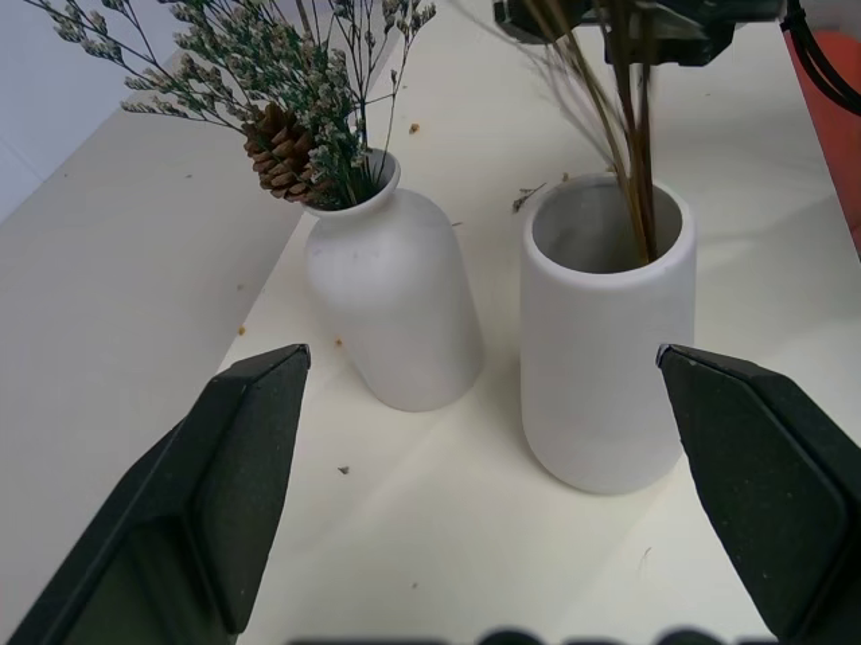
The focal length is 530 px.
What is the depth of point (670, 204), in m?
0.17
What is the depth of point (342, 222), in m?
0.22
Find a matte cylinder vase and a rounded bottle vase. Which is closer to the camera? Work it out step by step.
Matte cylinder vase: pixel (607, 336), depth ≈ 17.5 cm
Rounded bottle vase: pixel (392, 316), depth ≈ 23.2 cm
Comparison: 17.5 < 23.2
Closer: matte cylinder vase
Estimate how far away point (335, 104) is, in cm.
18.0
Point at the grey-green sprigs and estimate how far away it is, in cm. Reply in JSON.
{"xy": [291, 81], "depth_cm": 17.0}
